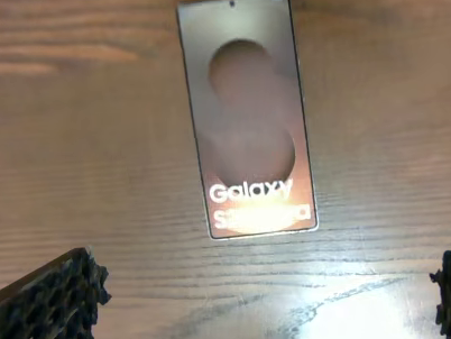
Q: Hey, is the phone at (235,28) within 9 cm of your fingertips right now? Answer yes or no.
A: No.
